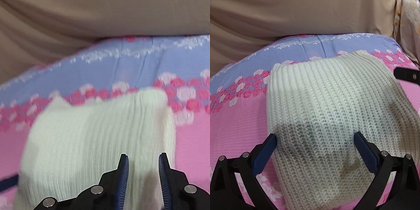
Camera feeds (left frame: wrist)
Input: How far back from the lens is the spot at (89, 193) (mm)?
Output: 75
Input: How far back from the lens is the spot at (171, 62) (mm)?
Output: 321
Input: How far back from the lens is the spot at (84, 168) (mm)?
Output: 162
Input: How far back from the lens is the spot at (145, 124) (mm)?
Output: 167
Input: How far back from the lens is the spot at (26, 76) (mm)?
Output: 572
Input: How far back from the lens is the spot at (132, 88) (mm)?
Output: 311
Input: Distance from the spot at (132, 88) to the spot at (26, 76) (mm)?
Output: 459
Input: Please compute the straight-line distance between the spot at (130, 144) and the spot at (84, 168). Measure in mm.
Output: 57
